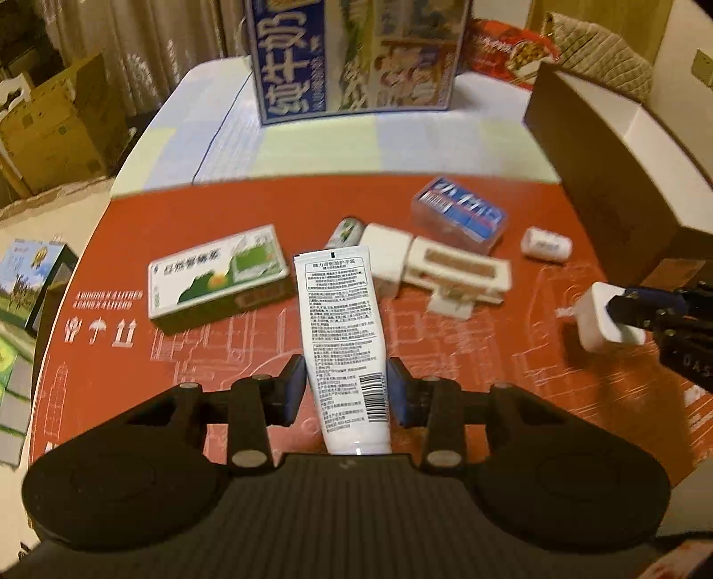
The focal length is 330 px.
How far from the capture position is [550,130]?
1.205 feet

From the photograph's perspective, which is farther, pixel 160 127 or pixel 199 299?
pixel 160 127

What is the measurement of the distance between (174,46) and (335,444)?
1693mm

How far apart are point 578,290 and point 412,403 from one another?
267 millimetres

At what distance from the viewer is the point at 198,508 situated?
43 mm

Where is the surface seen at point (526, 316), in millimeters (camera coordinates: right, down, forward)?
(154, 28, 256)

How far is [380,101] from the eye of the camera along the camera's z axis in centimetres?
40.9

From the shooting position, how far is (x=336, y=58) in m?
0.34

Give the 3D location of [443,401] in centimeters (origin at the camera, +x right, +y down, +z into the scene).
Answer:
(2.7, 3.3, 8.6)

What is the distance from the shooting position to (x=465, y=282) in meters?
0.24

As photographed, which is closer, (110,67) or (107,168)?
(107,168)

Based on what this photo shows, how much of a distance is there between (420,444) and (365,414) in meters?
0.09

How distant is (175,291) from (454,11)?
17.41 inches

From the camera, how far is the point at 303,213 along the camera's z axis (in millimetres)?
320

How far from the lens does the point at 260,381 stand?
106 millimetres

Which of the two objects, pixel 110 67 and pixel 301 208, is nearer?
pixel 301 208

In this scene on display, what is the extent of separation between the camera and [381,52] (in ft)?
1.13

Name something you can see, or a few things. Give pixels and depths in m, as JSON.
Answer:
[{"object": "red mat", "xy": [513, 370], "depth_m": 0.230}, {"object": "blue plastic case", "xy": [459, 214], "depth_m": 0.280}, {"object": "white cream tube", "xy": [343, 339], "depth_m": 0.159}, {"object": "green carton", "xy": [214, 276], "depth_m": 0.239}, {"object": "white pill bottle", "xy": [546, 243], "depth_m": 0.272}, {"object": "small bottle", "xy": [346, 232], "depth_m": 0.274}]
